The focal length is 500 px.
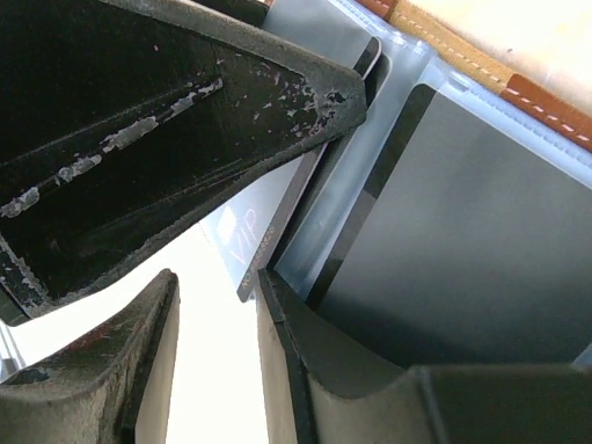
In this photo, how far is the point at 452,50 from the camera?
111 millimetres

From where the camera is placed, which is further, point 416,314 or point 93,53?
point 416,314

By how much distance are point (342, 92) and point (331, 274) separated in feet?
0.149

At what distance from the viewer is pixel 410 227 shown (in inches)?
4.36

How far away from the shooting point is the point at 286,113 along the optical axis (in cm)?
10.5

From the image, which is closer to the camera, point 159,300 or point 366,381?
point 366,381

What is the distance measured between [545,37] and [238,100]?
0.197ft

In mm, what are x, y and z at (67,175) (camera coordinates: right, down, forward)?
(-40, -8, 83)

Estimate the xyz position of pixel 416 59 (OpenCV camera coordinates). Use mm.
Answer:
(25, -35, 110)

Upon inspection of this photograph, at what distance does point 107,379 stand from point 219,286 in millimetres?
127

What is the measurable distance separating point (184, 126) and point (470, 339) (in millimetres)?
69

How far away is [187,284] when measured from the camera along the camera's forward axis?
216 millimetres

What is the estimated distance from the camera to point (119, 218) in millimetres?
100

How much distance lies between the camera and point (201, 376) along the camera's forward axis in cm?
20.3

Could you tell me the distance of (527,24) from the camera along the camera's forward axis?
10.4 centimetres

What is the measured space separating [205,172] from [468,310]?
0.059 metres

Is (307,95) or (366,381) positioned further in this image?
(307,95)

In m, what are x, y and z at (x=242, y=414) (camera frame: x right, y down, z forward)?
(-0.019, 0.068, 0.177)

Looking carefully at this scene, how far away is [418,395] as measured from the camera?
38 mm

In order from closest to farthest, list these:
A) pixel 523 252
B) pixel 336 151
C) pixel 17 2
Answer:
pixel 17 2, pixel 523 252, pixel 336 151

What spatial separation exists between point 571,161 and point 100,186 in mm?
84

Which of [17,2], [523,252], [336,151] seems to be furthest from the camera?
[336,151]

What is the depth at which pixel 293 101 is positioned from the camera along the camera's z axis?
0.104 m
